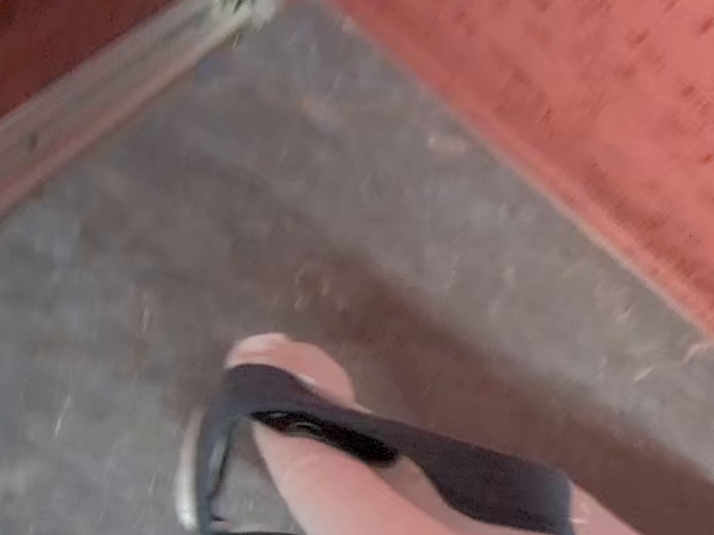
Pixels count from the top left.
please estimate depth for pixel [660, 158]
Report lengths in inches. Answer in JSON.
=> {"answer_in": 20.8}
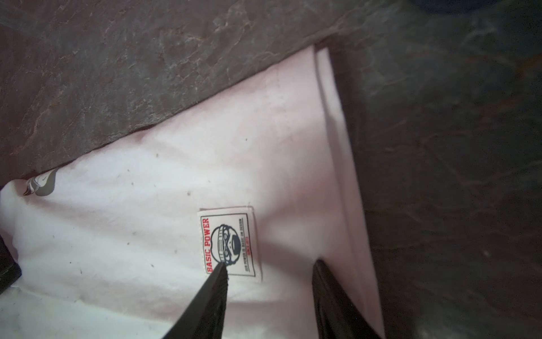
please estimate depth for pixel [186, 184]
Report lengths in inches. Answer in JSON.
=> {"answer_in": 4.9}
